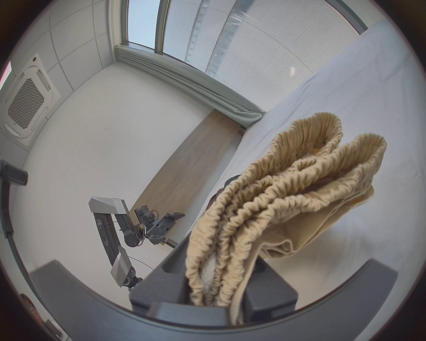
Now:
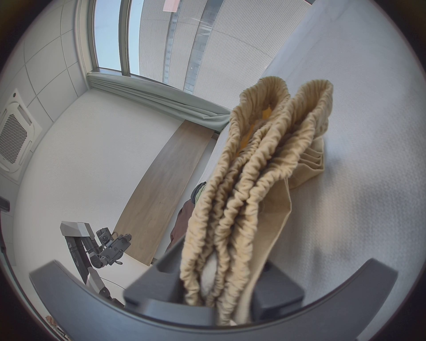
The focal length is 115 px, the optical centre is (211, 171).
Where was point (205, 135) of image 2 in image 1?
[232, 128]
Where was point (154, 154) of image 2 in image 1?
[181, 138]
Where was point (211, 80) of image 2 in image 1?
[248, 76]
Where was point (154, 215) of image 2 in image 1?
[176, 197]
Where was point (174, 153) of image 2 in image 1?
[201, 140]
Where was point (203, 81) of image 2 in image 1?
[240, 75]
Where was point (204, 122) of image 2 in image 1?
[233, 115]
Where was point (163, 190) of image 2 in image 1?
[188, 174]
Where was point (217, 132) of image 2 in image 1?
[244, 127]
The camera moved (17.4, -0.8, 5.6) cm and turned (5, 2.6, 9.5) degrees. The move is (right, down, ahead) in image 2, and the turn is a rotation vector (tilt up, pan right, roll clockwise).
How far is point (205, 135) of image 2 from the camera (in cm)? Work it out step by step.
In image 1: (232, 128)
Lens distortion: small
With the camera's turn undone = (232, 128) rotated by (-5, -2.6, -9.5) degrees = (220, 137)
Shift in x = 220 - 205 = 15 px
Pixels from centre = 220 - 211 = 9 px
Depth = (focal length * move right - pixels from centre * move ahead) / shift = (115 * 17.4 - 9 * 5.6) / 15 = (2001 - 50.4) / 15 = 1950.6 / 15 = 130.0 cm
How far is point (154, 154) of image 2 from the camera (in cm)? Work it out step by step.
In image 1: (181, 138)
Lens distortion: too large to triangulate
Estimated depth ~ 108.0 cm
